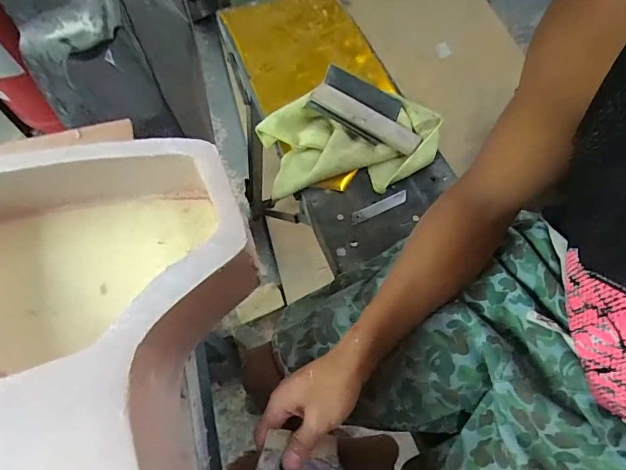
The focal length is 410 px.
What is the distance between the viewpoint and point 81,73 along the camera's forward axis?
0.81 metres

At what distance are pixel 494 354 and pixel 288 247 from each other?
3.338 feet

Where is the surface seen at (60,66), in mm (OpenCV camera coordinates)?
(-452, -305, 788)

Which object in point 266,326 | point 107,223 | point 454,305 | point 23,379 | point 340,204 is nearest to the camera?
point 23,379

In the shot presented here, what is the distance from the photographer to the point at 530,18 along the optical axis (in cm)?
185.9

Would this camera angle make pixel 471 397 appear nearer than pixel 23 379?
No

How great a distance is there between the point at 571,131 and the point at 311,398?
331 mm

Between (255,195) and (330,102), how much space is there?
2.010 ft

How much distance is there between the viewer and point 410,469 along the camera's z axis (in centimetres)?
50.5

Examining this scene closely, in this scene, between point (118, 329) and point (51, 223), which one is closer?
point (118, 329)

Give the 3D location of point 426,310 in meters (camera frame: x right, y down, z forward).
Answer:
(0.131, 0.087, 0.469)

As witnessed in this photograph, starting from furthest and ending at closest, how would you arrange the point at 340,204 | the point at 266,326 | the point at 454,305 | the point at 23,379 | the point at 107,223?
the point at 266,326 → the point at 340,204 → the point at 107,223 → the point at 454,305 → the point at 23,379

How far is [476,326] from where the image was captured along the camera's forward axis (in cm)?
43.2

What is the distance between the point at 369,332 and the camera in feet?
1.40

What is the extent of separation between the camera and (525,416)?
1.354ft

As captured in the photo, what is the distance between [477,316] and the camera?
17.30 inches

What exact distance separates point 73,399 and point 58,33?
72.2 centimetres

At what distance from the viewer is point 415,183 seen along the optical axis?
0.67 m

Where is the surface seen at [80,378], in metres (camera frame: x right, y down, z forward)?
(-0.202, 0.125, 0.381)

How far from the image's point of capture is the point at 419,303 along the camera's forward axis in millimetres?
464

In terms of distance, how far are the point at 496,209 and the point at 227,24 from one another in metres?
0.71

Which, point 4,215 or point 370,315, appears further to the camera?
point 4,215

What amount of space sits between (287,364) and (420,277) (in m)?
0.19
